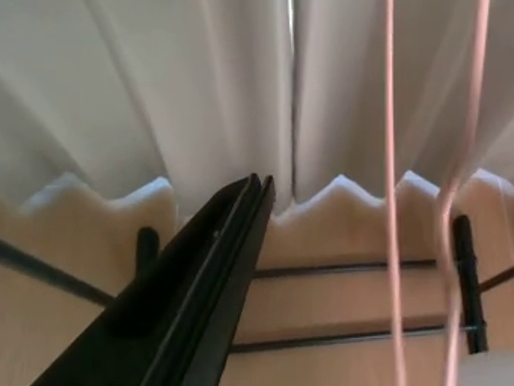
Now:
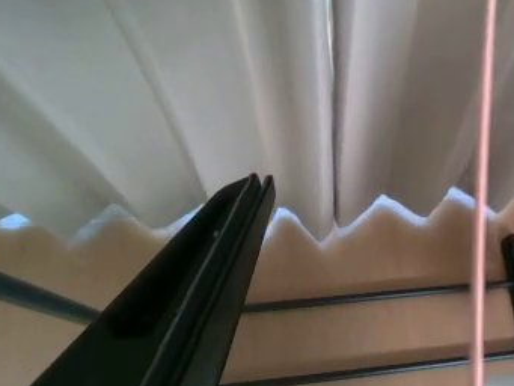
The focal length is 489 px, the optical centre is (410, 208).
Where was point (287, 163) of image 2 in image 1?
[246, 139]
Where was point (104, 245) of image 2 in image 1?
[59, 214]
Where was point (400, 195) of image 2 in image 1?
[357, 175]
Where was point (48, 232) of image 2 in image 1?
out of view
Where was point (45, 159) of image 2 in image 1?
[0, 125]
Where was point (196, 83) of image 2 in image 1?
[159, 58]
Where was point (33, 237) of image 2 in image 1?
out of view
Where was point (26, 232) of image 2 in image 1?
out of view
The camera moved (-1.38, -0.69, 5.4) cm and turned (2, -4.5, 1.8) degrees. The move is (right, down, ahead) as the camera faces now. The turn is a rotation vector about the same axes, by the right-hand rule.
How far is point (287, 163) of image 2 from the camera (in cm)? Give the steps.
In image 1: (246, 139)
Lens distortion: small
Without the rotation = (246, 139) rotated by (-2, 4.5, -1.8) degrees = (287, 162)
Parallax in y = 162 - 163 = -1 px, too small to triangulate
Depth ~ 86.9 cm
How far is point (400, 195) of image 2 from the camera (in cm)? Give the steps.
In image 1: (357, 175)
Lens distortion: small
Without the rotation = (357, 175) rotated by (-2, 4.5, -1.8) degrees = (395, 193)
Parallax in x = 395 - 400 = -5 px, too small to triangulate
Depth ~ 110.7 cm
